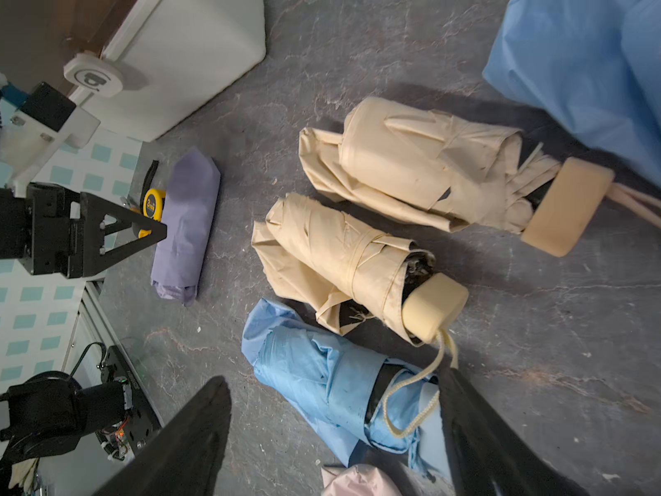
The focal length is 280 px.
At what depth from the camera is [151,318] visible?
46.5cm

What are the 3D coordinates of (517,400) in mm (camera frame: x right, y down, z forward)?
(128, 97, 193)

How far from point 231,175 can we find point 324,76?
175mm

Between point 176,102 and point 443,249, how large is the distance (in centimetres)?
42.4

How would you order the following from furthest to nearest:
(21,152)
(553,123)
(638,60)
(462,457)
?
(21,152) → (553,123) → (638,60) → (462,457)

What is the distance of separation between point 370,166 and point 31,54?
0.416 metres

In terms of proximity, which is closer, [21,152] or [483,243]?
[483,243]

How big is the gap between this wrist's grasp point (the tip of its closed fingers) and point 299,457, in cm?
24.3

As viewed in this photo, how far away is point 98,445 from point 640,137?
0.826m

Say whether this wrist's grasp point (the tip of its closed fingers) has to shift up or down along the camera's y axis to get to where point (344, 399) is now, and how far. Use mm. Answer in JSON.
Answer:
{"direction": "down", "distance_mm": 55}

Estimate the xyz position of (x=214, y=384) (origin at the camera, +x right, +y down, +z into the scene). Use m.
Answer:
(-0.038, 0.042, 0.092)

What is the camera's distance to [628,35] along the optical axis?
14.9cm

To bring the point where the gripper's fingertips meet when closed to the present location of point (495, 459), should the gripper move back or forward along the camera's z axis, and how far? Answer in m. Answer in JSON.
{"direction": "back", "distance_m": 0.034}

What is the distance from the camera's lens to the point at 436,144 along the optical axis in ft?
0.619

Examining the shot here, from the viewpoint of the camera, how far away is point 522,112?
204mm

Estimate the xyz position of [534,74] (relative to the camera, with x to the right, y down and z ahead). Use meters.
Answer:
(0.126, -0.100, 0.169)

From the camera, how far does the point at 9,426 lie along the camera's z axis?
33.5 centimetres

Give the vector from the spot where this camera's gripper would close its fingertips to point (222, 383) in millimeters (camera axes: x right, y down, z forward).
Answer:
(-37, -5, 0)

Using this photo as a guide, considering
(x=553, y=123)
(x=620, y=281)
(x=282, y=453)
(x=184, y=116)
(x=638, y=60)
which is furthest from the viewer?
(x=184, y=116)

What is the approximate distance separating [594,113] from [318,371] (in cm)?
24.3

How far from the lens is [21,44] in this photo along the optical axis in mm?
298

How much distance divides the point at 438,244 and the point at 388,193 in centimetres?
5.8

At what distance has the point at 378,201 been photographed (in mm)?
225

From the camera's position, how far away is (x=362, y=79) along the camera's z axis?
280 millimetres

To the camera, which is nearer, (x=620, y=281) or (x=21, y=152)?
(x=620, y=281)

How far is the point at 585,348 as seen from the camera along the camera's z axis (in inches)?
6.94
